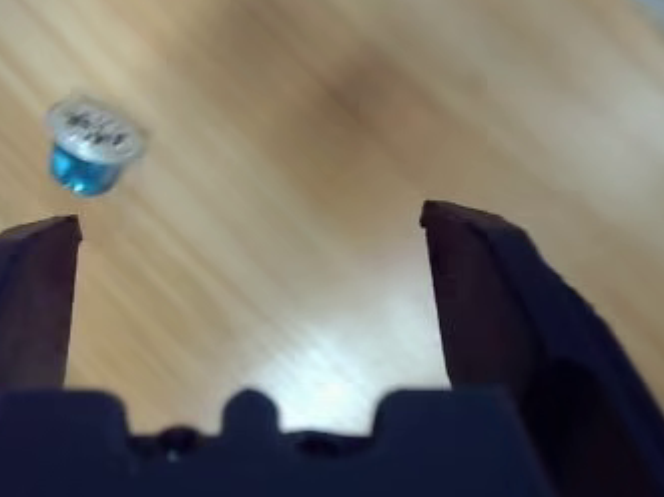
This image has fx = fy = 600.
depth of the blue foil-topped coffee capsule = 218 mm.
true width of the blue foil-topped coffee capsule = 35 mm.
